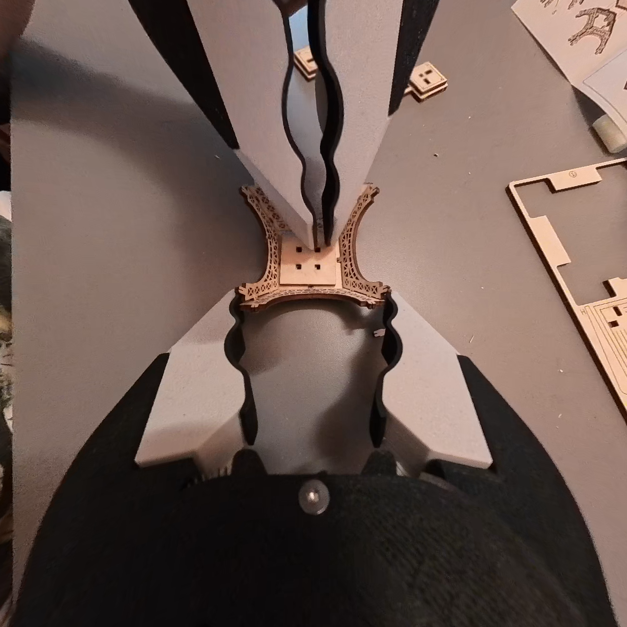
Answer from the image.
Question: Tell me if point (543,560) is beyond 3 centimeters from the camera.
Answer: Yes

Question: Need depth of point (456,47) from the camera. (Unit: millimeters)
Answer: Approx. 207 millimeters

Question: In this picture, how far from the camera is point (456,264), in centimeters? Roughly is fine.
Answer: Approx. 16 centimeters

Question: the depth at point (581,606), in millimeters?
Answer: Approx. 41 millimeters

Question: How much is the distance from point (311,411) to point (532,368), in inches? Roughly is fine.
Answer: Approx. 5 inches

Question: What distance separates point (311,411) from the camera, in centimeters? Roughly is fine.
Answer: Approx. 14 centimeters

